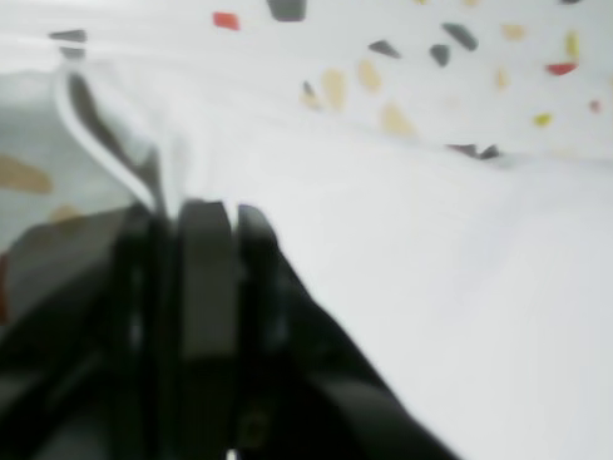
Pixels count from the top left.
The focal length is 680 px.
Compare the depth of the spot at (124, 300) and the spot at (601, 242); which is closer to the camera? The spot at (124, 300).
Which one's nearer, the spot at (513, 369) or the spot at (589, 169)? The spot at (513, 369).
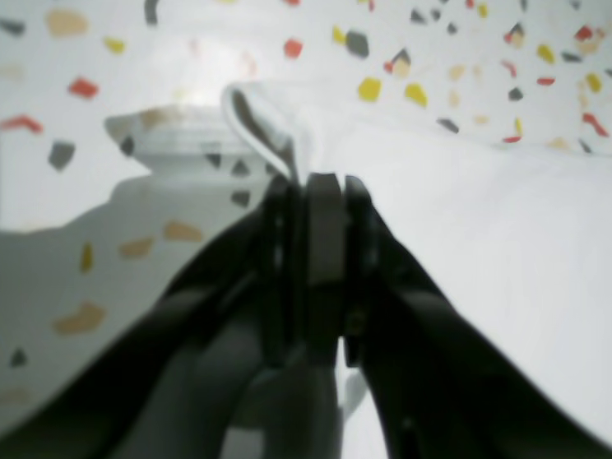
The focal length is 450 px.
Which one's nearer, the spot at (97, 76) or the spot at (426, 6)? The spot at (97, 76).
